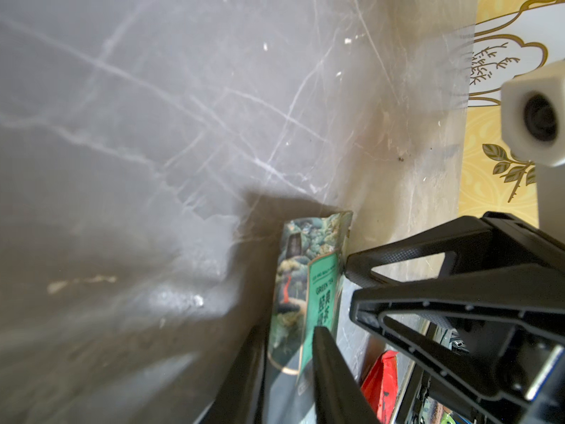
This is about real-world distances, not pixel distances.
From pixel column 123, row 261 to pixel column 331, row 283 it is 8.9 centimetres.
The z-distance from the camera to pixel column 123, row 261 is 6.1 centimetres.
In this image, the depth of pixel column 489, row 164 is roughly 45.9 centimetres.
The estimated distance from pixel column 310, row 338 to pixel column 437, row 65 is 27.2 centimetres.
